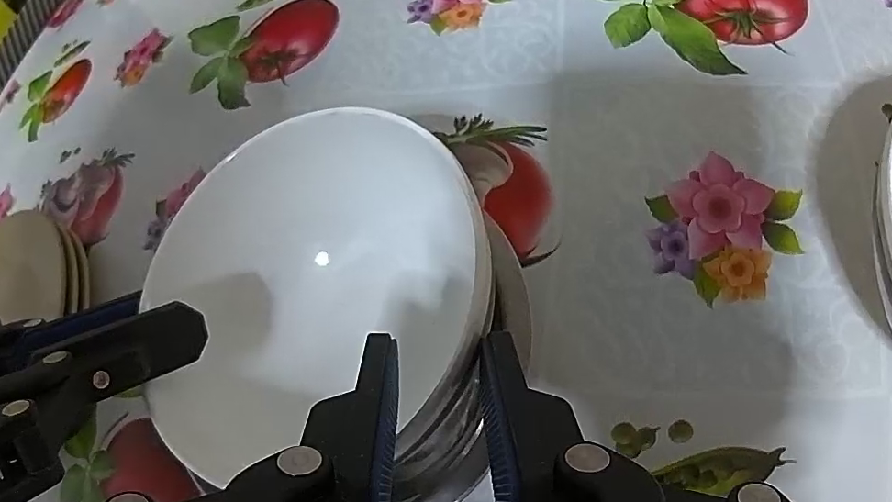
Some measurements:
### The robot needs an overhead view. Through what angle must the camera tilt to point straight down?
approximately 30 degrees

